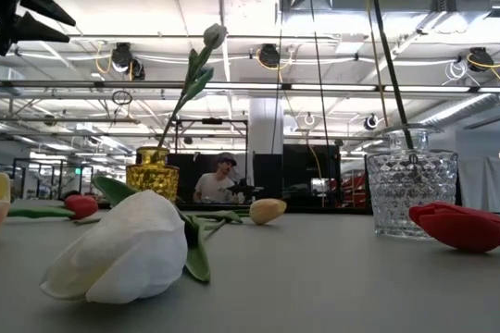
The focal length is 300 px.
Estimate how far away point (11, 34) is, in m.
0.481
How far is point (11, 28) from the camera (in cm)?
47.2
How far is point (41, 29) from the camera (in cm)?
49.5
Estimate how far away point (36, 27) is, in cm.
49.2
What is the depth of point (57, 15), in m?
0.466
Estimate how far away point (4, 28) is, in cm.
47.0
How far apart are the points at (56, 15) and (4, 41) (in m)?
0.100
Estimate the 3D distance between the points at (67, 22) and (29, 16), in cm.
7.3
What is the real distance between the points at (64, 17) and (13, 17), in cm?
8.0
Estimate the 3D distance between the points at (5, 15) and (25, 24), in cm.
2.9
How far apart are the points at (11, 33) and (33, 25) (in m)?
0.035
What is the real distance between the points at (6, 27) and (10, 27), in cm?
0.7
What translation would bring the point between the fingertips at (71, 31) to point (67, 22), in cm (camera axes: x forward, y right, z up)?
-2.2, 0.4, 0.5
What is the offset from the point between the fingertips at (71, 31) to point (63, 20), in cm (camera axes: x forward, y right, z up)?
-2.7, 0.1, 0.6
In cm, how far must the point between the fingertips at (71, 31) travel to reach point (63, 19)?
2.9
